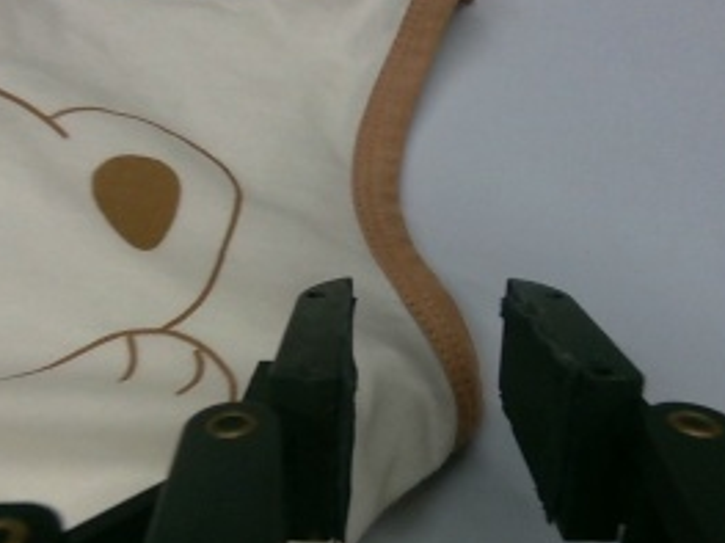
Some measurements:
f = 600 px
Let me know the depth of the surface at (9, 359). Roughly is fine.
Answer: 107 millimetres
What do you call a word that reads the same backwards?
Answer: A palindrome
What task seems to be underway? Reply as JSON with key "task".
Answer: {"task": "gripping the edge of a piece of fabric"}
How far is the surface at (682, 390) from me, looking through this camera? Roughly is fine.
Answer: 126 millimetres
distance the bodysuit near (73, 307) and the surface at (425, 469)
Roughly is fine.
Answer: 73 millimetres
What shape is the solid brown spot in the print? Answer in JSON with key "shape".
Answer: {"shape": "rounded teardrop, narrower at the bottom"}
Judging from the image, how far is the surface at (166, 125) from the surface at (685, 241)? Roughly is fine.
Answer: 131 millimetres
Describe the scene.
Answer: A cream-coloured cloth item with brown trim lies on a plain, pale bluish surface. Part of a brown line drawing is printed on the cloth. Two dark gripper fingers reach in from the bottom, on either side of the trimmed edge.
